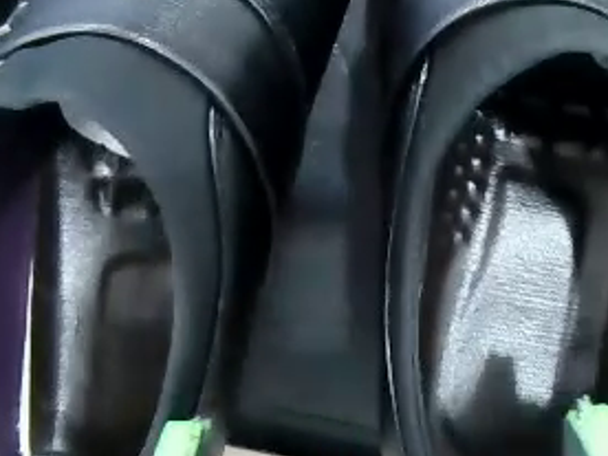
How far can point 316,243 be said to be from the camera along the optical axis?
23.6cm

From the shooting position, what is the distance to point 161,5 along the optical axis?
14.1cm

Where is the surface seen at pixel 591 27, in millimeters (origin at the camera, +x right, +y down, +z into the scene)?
(50, -36, 131)

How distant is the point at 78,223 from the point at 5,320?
29mm

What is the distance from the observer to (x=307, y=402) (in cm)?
24.0

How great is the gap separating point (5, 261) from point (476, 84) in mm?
112

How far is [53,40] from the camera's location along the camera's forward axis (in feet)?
0.449

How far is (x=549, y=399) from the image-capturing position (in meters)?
0.143

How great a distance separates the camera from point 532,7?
5.26 inches

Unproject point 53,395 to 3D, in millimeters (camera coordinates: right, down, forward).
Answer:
(-61, 40, 181)

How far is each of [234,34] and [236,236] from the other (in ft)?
0.125

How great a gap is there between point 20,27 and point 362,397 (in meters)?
0.149

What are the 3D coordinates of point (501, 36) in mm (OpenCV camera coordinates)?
(34, -34, 132)

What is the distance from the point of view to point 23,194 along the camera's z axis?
17.5cm

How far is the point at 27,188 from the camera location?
0.177 m

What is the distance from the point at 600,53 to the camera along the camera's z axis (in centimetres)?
13.0
